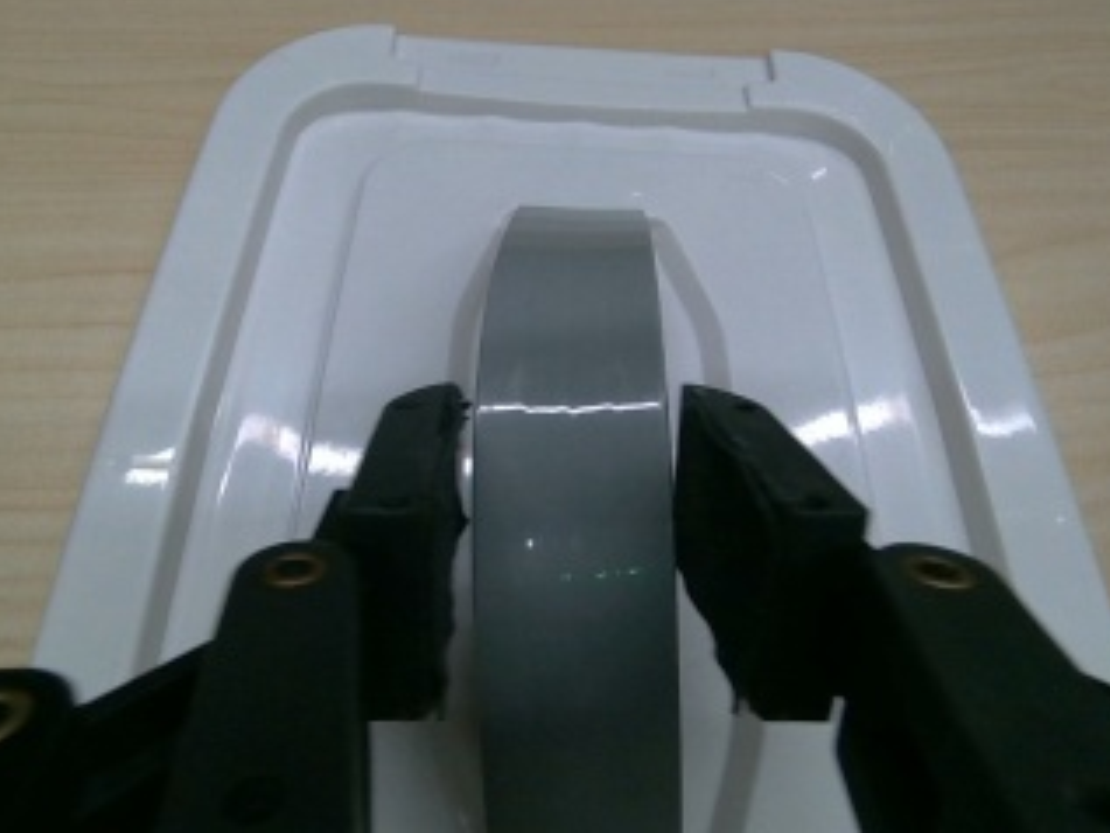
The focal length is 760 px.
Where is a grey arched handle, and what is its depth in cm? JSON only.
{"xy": [569, 323], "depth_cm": 9.8}
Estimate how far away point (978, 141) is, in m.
0.194
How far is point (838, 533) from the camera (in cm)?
7.3
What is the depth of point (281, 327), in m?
0.157
